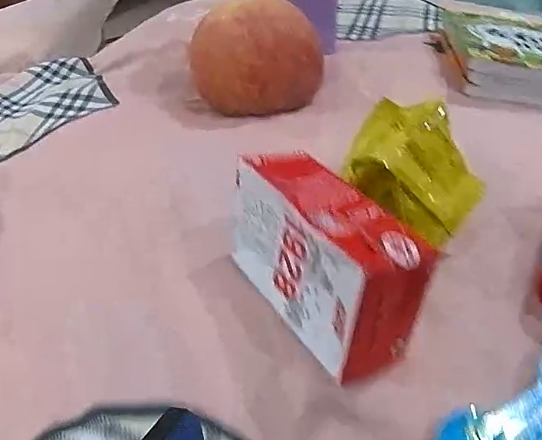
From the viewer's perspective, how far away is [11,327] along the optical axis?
189 mm

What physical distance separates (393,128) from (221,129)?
137 millimetres

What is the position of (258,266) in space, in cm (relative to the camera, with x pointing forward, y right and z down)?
(18.6, -0.5, 1.8)

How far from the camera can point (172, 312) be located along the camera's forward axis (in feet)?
0.615

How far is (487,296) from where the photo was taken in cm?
17.9

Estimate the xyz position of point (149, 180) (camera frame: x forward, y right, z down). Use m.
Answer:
(0.264, -0.070, -0.023)

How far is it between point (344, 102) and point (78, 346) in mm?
238

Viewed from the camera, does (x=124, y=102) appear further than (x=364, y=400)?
Yes

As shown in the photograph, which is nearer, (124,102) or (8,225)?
(8,225)

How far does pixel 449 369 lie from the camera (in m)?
0.154

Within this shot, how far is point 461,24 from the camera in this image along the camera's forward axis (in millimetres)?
399

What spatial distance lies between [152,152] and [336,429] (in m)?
0.206

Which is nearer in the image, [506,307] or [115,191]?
[506,307]

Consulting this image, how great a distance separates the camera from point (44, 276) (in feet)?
0.696

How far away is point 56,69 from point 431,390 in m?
0.444

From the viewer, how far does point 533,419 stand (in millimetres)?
125

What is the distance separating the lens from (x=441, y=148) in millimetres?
193
